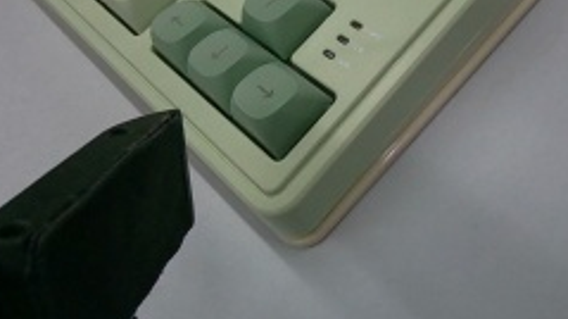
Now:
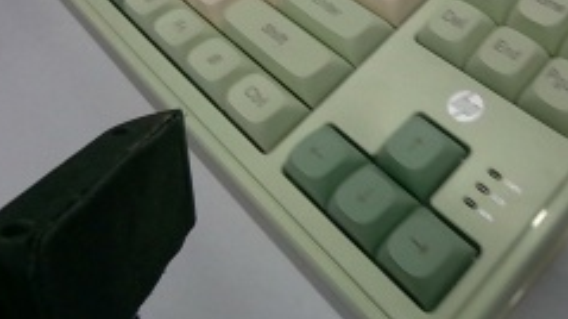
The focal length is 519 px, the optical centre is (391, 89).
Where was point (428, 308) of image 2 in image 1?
[278, 156]
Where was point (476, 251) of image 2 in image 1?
[331, 98]
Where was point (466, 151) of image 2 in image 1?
[332, 7]
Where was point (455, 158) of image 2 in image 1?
[318, 14]
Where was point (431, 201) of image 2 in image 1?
[291, 57]
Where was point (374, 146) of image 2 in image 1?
[238, 12]
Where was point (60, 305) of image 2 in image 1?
on the gripper
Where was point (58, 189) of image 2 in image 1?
on the gripper
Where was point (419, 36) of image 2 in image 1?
out of view
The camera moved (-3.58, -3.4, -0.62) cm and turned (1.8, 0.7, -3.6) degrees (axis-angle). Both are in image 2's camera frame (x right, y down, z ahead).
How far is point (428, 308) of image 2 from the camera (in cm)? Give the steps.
In image 1: (278, 156)
Lens distortion: small
With the camera's turn undone = (278, 156) rotated by (-1.8, -0.7, 3.6) degrees = (266, 165)
Disparity in x = 266 - 428 = -162 px
Pixels from centre = 266 - 391 = -125 px
Depth = (focal length * move right - pixels from centre * move ahead) / disparity = (519 * (-3.58) - (-125) * (-0.62)) / (-162) = (-1858.02 - 77.5) / (-162) = -1935.52 / (-162) = 11.9 cm
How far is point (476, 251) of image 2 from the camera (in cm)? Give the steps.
In image 1: (331, 98)
Lens distortion: small
With the camera's turn undone = (331, 98) rotated by (-1.8, -0.7, 3.6) degrees = (324, 110)
Disparity in x = 324 - 476 = -152 px
Pixels from centre = 324 - 391 = -67 px
Depth = (focal length * move right - pixels from centre * move ahead) / disparity = (519 * (-3.58) - (-67) * (-0.62)) / (-152) = (-1858.02 - 41.54) / (-152) = -1899.56 / (-152) = 12.5 cm
